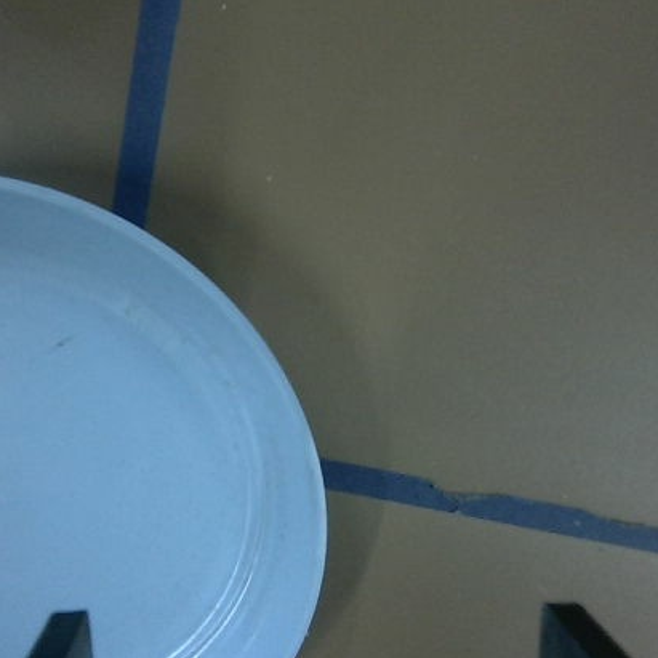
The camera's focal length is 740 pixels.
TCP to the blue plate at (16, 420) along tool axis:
6.5 centimetres
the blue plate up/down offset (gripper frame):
Up by 3.2 centimetres
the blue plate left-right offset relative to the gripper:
Left by 8.3 centimetres
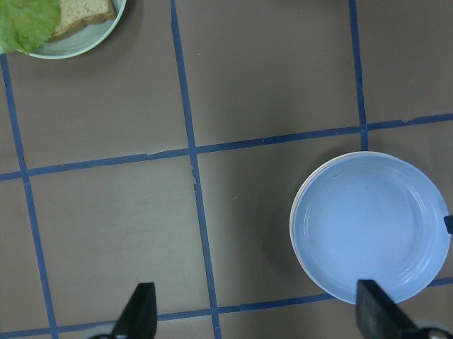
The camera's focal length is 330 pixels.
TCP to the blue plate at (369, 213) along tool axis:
31.0 centimetres
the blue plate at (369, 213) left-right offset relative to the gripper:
Right by 18.7 centimetres
